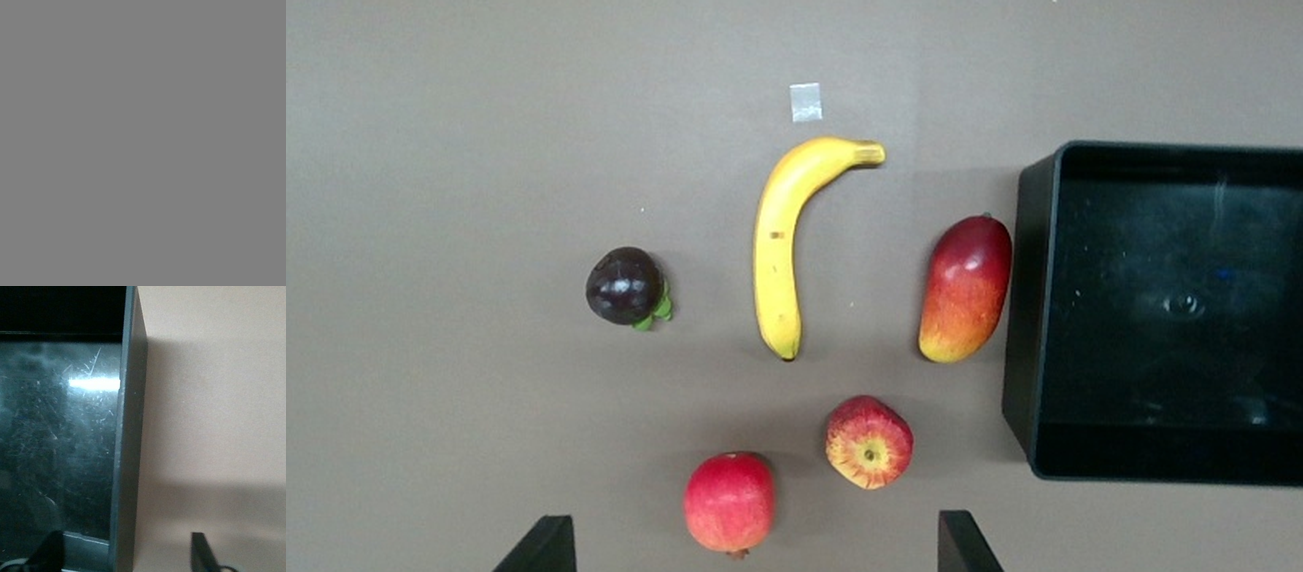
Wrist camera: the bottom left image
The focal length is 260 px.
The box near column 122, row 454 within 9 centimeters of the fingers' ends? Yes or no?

yes

